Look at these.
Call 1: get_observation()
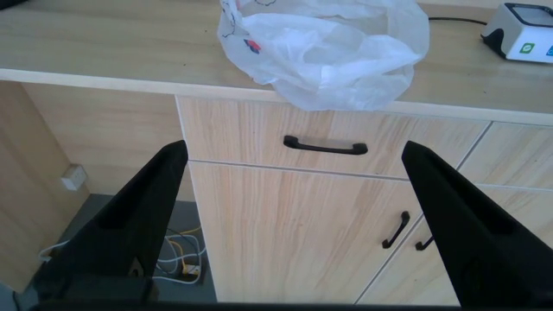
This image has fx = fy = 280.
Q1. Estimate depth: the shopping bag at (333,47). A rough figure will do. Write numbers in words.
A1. Thirty centimetres

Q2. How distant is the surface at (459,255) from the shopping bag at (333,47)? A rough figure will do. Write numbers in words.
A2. Twenty-seven centimetres

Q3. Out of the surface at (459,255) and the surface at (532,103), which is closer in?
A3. The surface at (459,255)

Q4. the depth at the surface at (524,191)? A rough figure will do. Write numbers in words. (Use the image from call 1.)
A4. Forty-eight centimetres

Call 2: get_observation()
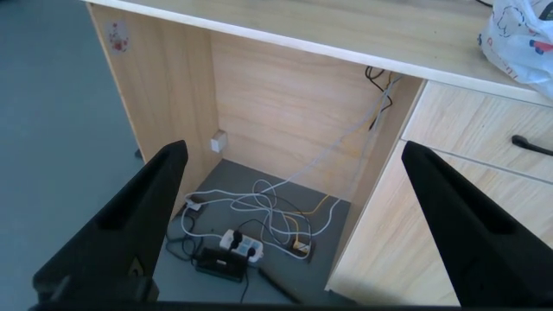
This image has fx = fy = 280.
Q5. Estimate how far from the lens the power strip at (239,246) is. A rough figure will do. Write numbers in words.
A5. One hundred sixteen centimetres

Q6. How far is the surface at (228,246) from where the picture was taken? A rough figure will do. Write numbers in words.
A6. One hundred sixteen centimetres

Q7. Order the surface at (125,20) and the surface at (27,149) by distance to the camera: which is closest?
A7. The surface at (125,20)

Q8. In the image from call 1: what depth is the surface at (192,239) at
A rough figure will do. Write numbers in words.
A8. One hundred seventeen centimetres

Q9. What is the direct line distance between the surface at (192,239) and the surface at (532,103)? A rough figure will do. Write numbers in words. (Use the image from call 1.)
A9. One hundred twelve centimetres

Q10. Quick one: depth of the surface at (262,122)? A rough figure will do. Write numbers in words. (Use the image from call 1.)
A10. Forty-one centimetres

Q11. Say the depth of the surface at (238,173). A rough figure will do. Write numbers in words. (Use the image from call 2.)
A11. One hundred forty-six centimetres

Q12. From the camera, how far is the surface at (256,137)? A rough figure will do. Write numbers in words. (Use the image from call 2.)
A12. One hundred thirty-one centimetres

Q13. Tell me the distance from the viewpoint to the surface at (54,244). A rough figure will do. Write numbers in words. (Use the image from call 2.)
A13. One hundred thirteen centimetres

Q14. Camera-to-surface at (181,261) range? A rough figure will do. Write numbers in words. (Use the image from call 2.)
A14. One hundred sixteen centimetres

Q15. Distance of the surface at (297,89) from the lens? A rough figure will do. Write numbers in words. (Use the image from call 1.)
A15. Thirty-three centimetres

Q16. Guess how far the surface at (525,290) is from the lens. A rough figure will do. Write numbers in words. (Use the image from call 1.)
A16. Six centimetres

